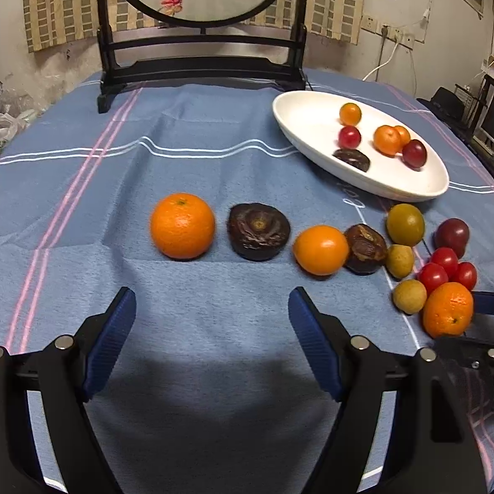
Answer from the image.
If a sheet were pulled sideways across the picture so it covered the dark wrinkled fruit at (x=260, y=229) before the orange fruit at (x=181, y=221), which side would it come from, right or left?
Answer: Right
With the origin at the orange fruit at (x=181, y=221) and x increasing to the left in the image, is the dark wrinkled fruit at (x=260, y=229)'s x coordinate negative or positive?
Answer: Negative
